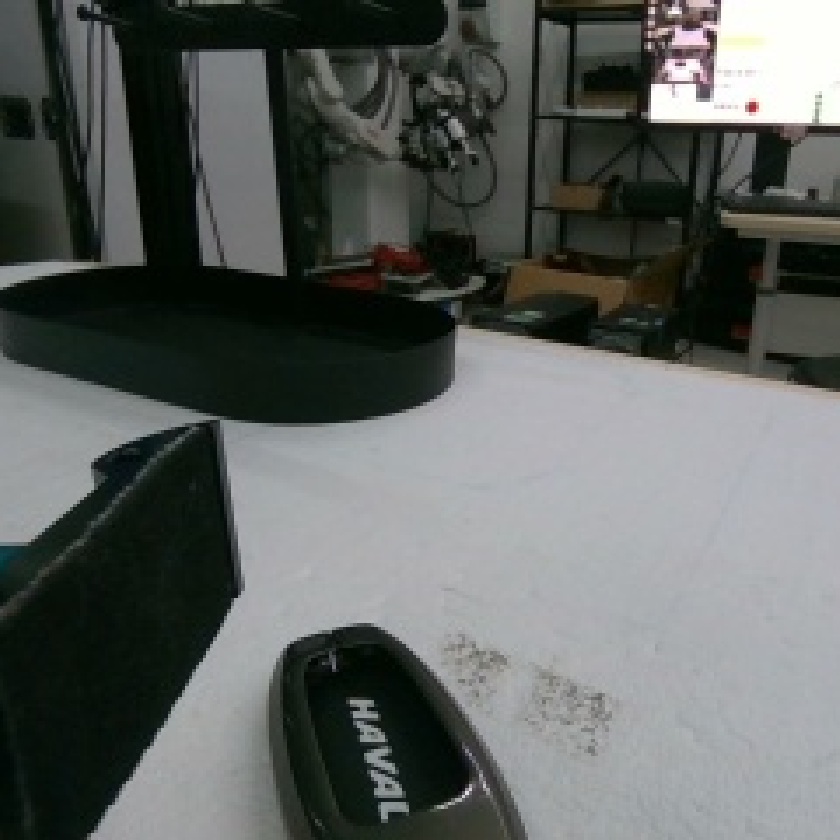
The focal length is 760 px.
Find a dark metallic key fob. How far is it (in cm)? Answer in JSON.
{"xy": [383, 764], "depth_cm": 15.1}
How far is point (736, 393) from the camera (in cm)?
41.9
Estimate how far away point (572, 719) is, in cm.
18.4
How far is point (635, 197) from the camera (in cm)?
296.5
